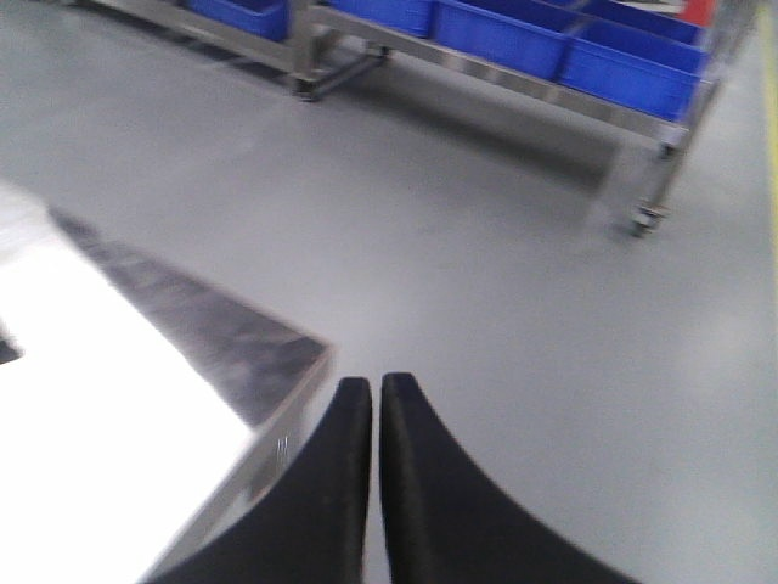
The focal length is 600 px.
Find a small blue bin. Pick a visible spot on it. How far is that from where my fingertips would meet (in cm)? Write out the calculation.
Where the fingertips would meet: pixel (374, 414), depth ≈ 12.0 cm
Small blue bin: pixel (644, 72), depth ≈ 194.2 cm
Ahead = object depth − fingertip depth = 194.2 − 12.0 = 182.2 cm
Right of the fingertips ≈ 87.6 cm
Down from the fingertips ≈ -65.0 cm
Straight-line distance = √(ahead² + right² + down²) = √(182.2² + 87.6² + (-65.0)²) = 212.4 cm
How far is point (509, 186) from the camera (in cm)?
230.2
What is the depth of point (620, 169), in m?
2.585
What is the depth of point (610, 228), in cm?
219.1
